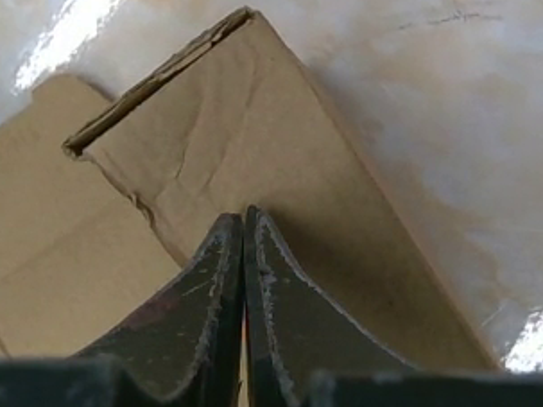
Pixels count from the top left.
Of the two, the point at (38,312) and the point at (137,169), the one nearest the camera is the point at (137,169).
Seen from the camera, the point at (508,140) lies at a depth of 22.2cm.
From the lens, the point at (92,368) is about 3.5cm away.
From the lens, the point at (206,11) is about 23.5cm away.
Measured from the camera, the point at (51,271) is 24.7cm away.
The distance from the camera to the point at (104,156) is 15.1cm.
